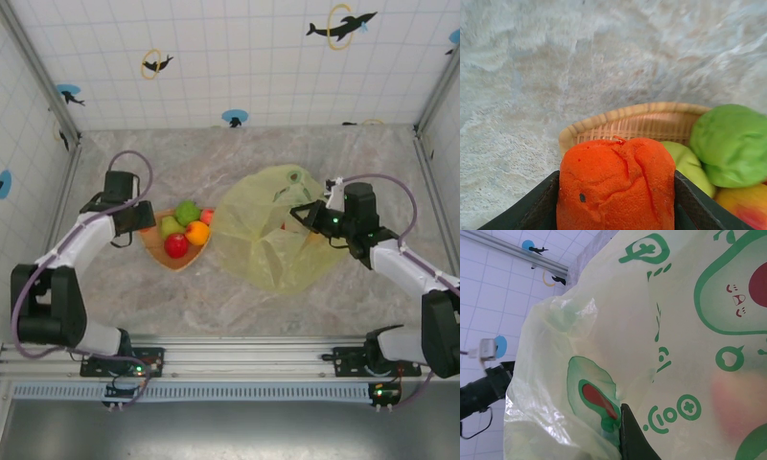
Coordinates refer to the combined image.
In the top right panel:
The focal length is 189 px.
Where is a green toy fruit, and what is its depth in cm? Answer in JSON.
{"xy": [731, 144], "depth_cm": 14.2}
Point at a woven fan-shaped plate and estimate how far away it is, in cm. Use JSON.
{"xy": [618, 122], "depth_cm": 18.2}
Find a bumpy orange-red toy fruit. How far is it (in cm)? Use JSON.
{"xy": [615, 184], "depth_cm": 7.5}
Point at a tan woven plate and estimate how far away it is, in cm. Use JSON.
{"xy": [652, 122], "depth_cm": 19.5}
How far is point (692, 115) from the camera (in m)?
0.20
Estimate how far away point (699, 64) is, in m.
0.24
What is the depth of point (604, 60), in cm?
21.7
